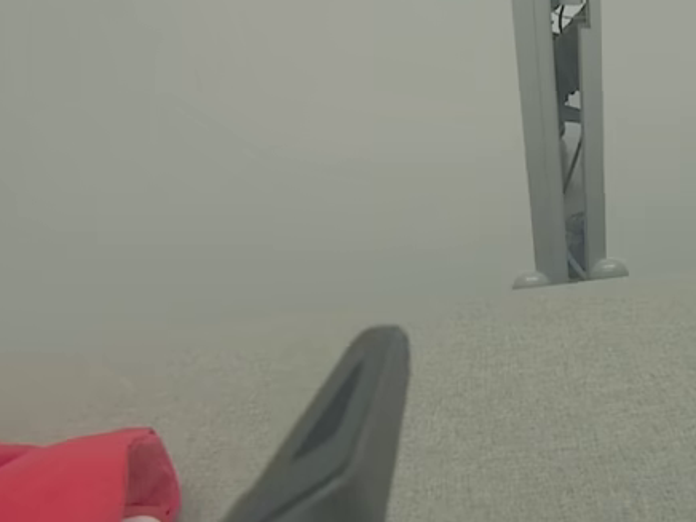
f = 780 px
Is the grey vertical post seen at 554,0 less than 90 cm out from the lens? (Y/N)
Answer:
Y.
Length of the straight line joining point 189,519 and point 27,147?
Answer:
Close to 52.7 cm.
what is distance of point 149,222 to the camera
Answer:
78.0 cm or so.
